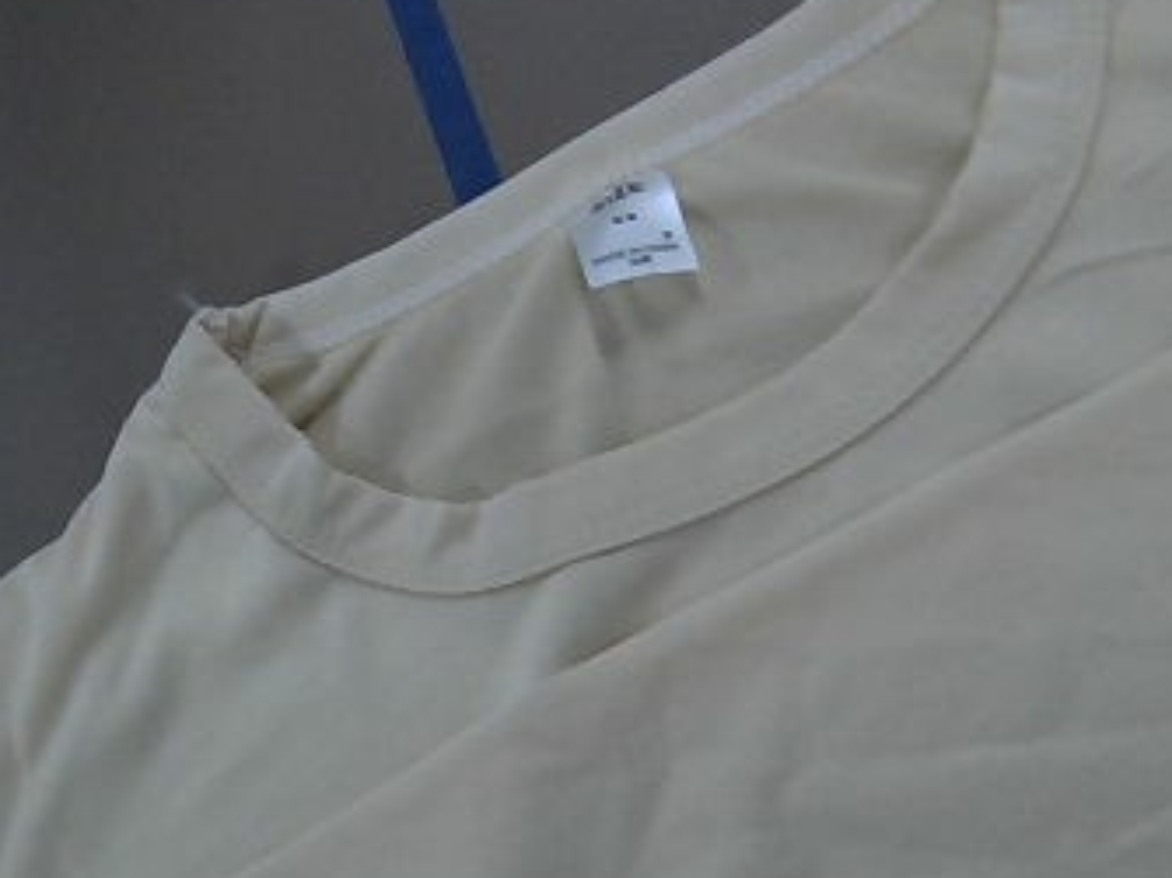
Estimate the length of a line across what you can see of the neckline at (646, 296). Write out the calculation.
Physical size ≈ 17.6 cm
Edge pixels: (274, 532), (1105, 7)
Size in pixels = sqrt((1105 - 274)^2 + (532 - 7)^2) = 983 px
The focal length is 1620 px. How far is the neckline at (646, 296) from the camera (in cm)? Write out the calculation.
Distance from the camera = focal length * physical size / size in pixels = 1620 * 17.6 / 983 = 29.0 cm
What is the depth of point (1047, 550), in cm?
25.8
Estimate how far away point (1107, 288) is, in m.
0.265
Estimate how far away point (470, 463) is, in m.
0.311
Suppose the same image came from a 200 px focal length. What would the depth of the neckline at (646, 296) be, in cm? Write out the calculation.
Distance from the camera = focal length * physical size / size in pixels = 200 * 17.6 / 983 = 3.6 cm
